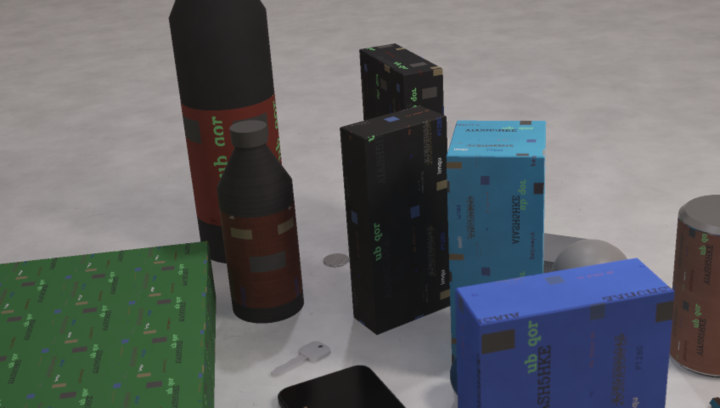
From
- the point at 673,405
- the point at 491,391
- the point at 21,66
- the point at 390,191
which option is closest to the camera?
the point at 491,391

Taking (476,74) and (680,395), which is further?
(476,74)

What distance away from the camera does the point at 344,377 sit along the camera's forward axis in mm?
726

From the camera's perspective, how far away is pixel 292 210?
2.635ft

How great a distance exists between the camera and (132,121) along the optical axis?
1.347 meters

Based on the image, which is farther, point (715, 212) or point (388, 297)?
point (388, 297)

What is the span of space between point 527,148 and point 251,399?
27.6 centimetres

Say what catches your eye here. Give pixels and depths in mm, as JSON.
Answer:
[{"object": "key", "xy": [305, 354], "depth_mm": 766}, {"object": "coin", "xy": [335, 260], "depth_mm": 916}, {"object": "box", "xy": [396, 216], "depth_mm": 764}, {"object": "bottle", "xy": [259, 229], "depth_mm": 786}]

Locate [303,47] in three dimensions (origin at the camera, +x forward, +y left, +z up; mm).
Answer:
(1661, 97, 270)

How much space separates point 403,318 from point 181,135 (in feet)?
1.901

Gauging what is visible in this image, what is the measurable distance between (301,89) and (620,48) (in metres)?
0.514

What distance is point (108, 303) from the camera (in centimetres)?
75.1

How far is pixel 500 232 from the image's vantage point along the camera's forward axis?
67.1 cm

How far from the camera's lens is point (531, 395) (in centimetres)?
47.3

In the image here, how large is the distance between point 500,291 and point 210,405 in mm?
286

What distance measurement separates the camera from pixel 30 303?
0.760 m

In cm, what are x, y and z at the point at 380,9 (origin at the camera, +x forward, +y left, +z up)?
(188.8, -4.1, 38.0)

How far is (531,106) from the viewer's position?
51.11 inches
